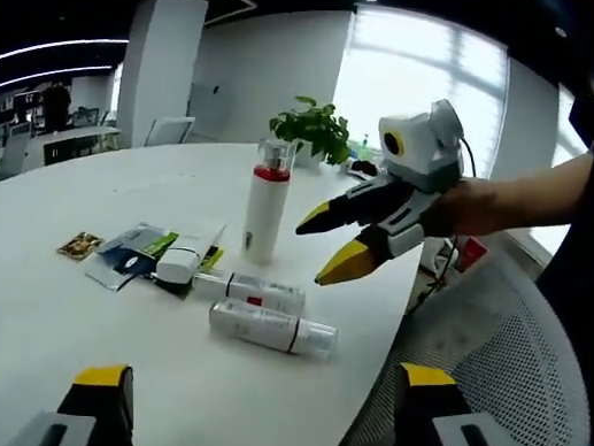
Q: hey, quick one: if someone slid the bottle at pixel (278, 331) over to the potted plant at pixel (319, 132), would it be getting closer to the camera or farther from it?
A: Farther.
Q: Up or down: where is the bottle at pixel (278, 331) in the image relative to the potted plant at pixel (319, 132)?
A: Down.
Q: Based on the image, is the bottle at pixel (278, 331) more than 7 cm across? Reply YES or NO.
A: NO.
